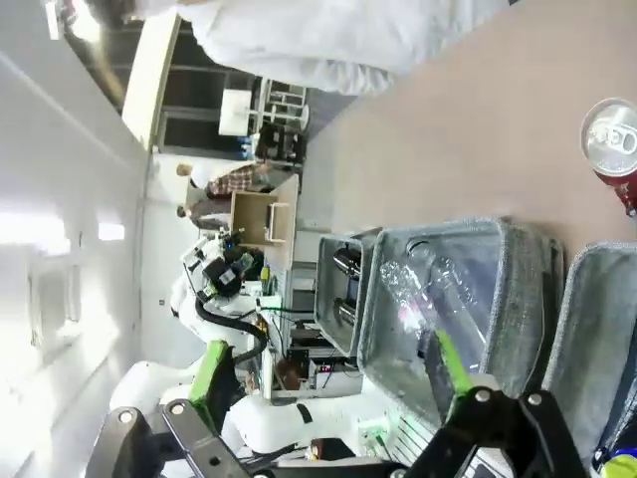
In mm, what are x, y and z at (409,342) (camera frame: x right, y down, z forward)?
(140, 148, 539)

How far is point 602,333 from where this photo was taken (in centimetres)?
24.2

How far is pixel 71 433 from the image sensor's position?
2273 millimetres

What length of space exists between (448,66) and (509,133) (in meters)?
0.198

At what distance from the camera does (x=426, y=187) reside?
0.581 metres

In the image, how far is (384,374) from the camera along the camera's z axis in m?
0.493

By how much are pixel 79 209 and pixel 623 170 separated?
3.566 m

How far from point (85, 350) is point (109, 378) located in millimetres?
742

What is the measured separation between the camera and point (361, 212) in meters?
0.840

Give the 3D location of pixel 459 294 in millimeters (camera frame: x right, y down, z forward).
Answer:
(192, 64, 468)

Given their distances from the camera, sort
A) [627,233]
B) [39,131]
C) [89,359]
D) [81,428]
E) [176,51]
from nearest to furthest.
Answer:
1. [627,233]
2. [39,131]
3. [81,428]
4. [89,359]
5. [176,51]

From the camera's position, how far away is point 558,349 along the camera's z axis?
0.226 metres

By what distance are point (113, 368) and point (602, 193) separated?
4417 millimetres

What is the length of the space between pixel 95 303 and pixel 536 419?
3.903 meters

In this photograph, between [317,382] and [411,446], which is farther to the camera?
[317,382]

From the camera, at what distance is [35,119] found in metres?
1.882

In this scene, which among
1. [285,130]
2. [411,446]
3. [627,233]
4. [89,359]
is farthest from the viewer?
[285,130]

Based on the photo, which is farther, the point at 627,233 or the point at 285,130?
the point at 285,130

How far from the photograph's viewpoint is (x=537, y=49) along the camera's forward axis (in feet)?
1.085

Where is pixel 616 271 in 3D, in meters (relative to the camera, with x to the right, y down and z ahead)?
(0.248, 0.020, 0.229)

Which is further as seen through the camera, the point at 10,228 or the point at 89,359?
the point at 89,359

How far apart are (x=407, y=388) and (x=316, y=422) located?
0.462 m

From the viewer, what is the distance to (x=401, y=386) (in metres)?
0.447
